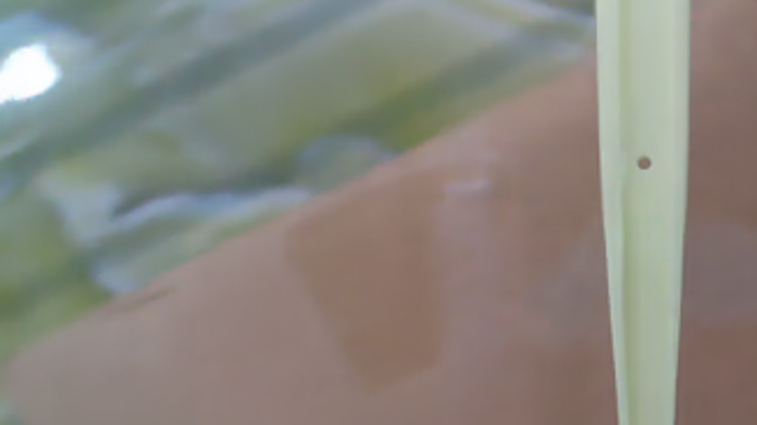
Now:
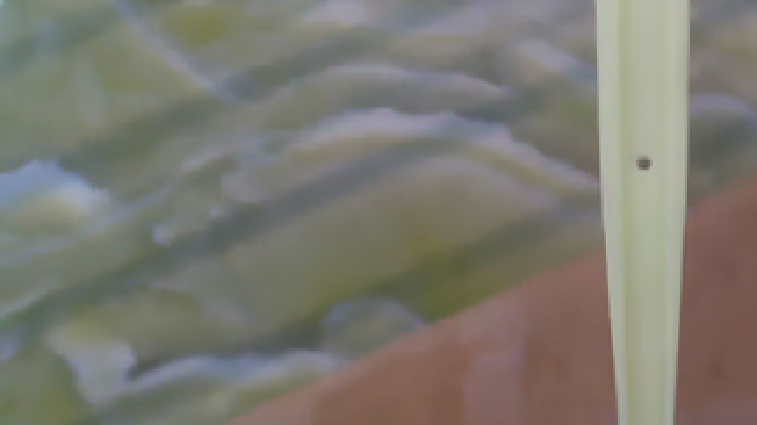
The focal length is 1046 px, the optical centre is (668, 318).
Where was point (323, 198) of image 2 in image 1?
[291, 37]
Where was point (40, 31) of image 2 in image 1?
out of view
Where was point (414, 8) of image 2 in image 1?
out of view
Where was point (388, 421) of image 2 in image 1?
[355, 251]
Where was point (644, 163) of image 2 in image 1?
moved
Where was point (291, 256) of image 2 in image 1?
[261, 95]
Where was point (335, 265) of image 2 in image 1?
[303, 103]
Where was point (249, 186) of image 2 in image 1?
[221, 28]
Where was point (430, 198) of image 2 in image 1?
[394, 34]
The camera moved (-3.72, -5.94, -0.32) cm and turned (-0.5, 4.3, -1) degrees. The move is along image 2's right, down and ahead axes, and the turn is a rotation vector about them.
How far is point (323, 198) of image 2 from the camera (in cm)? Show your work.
Match in image 1: (291, 37)
Lens distortion: small
Without the rotation = (291, 37) rotated by (0.5, -4.3, 1) degrees = (204, 11)
Shift in y = 11 - 198 = -187 px
Pixels from centre = 11 - 318 = -307 px
Depth = (focal length * move down - pixels from centre * move ahead) / shift = (1046 * (-5.94) - (-307) * (-0.32)) / (-187) = (-6213.24 - 98.24) / (-187) = -6311.48 / (-187) = 33.8 cm
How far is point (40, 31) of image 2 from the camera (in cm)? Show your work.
Match in image 1: out of view, so can't triangulate
Estimated depth ≈ 33.6 cm
